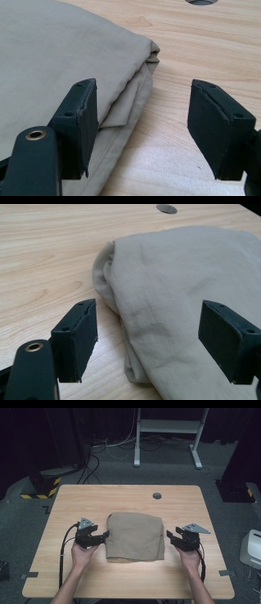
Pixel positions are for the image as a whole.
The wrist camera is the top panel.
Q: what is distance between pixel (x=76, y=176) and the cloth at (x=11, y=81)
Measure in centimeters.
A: 13.9 cm.
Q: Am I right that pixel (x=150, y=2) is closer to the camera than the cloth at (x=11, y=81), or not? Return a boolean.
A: False
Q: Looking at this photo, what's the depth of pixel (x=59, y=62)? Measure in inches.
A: 7.1 in.
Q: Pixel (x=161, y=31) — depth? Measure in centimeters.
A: 28.4 cm.
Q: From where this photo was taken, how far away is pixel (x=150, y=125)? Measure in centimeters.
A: 19.7 cm.
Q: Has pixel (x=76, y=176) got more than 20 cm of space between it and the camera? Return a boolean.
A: False
